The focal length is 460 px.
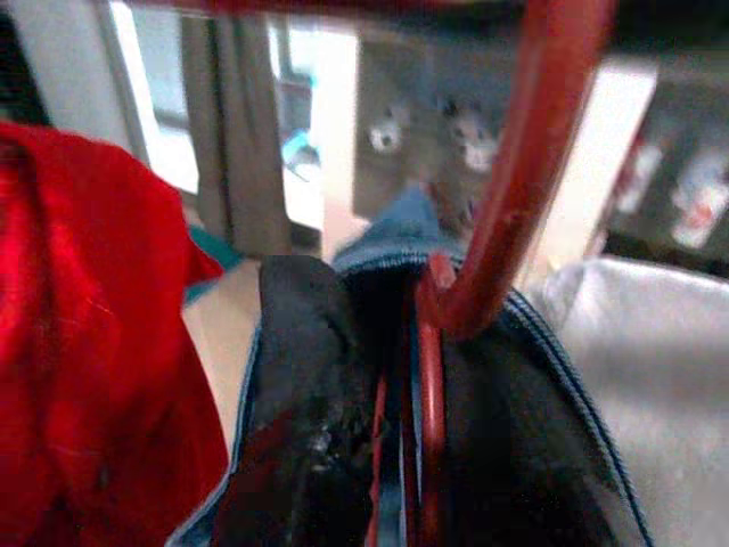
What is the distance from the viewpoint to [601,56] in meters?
0.060

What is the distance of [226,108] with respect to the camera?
1.196m

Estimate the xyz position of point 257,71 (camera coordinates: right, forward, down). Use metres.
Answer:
(-0.252, 1.121, -0.479)

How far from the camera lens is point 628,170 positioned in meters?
0.632

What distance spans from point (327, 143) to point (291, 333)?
70.7 centimetres

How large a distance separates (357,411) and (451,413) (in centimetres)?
1.3

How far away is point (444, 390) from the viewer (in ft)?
0.219

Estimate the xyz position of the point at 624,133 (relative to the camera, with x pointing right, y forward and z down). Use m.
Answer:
(0.312, 0.548, -0.161)

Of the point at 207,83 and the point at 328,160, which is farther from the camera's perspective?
the point at 207,83

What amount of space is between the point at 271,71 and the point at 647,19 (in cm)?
117.8

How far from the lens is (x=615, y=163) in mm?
566

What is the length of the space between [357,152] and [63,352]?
0.568 m

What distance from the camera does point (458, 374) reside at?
67 mm

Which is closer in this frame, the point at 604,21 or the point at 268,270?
the point at 604,21

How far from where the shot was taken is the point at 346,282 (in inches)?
3.70

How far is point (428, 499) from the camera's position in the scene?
0.062 meters

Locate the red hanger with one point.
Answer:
(519,171)

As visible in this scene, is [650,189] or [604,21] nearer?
[604,21]
